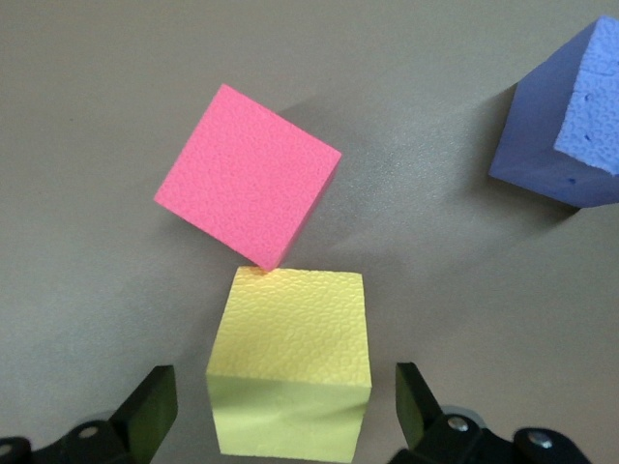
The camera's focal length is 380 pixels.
If someone viewed this photo upside down, would the pink block @ (248, 178) look lower than the yellow cube @ (288, 381) to them?
Answer: Yes
In a top-to-bottom list of what's in the photo, would the pink block @ (248, 178) be placed ahead of the yellow cube @ (288, 381)?
Answer: Yes
If the purple block @ (557, 150) and the pink block @ (248, 178) were packed in a box in reverse order from how the photo shows them, which side would the purple block @ (557, 150) be on, right or left?
Answer: Left
If the purple block @ (557, 150) is to end up where the yellow cube @ (288, 381) is now, must it go left or right in the camera view?
Answer: Left
